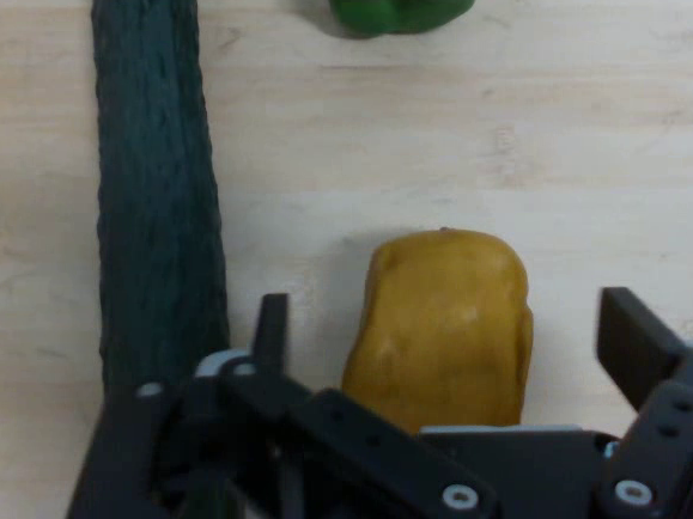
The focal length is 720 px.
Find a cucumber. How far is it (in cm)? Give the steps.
Location: (162, 256)
Opposite edges: (101, 168), (211, 165)
Span in the image = √((211 − 101)² + (168 − 165)²) = 110 px
Real span ≈ 3.4 cm
Distance = focal length × real span / span in the image = 720 × 3.4 / 110 = 22.3 cm
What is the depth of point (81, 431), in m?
0.236
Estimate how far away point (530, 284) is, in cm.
24.8
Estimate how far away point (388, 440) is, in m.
0.106
